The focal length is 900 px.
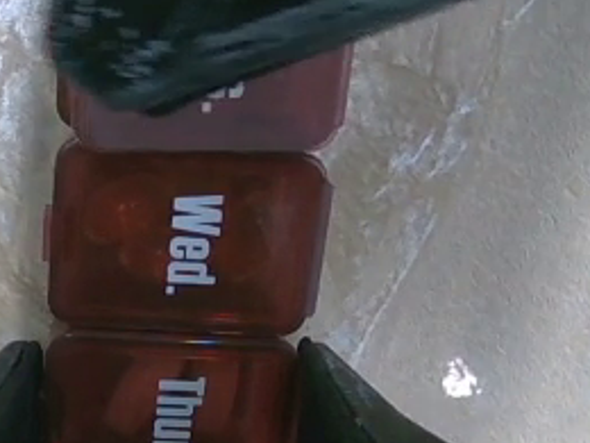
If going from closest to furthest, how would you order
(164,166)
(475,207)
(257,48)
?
1. (257,48)
2. (164,166)
3. (475,207)

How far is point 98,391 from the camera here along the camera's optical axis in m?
0.129

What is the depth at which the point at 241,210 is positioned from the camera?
4.99 inches

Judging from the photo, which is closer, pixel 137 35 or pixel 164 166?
pixel 137 35

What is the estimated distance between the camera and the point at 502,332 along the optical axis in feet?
0.549

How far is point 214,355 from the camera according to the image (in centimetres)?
13.2

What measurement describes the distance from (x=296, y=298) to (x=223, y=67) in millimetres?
56

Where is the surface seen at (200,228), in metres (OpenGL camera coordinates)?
(-0.013, -0.001, -0.126)

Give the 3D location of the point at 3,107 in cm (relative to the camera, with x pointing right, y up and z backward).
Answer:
(-4.6, 1.8, -13.8)

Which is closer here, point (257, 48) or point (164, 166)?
point (257, 48)

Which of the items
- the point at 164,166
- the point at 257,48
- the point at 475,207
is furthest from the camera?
the point at 475,207

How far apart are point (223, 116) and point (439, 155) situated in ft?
0.153

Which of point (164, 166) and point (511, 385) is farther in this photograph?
point (511, 385)

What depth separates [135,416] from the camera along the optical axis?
132 millimetres

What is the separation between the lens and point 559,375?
172 mm

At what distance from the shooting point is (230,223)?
0.416ft

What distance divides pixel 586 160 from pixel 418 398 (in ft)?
0.169

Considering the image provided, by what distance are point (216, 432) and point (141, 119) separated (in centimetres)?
4.9

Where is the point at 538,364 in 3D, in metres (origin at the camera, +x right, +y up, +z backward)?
(0.044, -0.027, -0.171)

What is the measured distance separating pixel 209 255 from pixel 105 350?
21 millimetres

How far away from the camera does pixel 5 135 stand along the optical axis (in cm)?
13.9

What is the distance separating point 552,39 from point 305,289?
0.060 meters

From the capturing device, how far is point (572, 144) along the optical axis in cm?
15.9
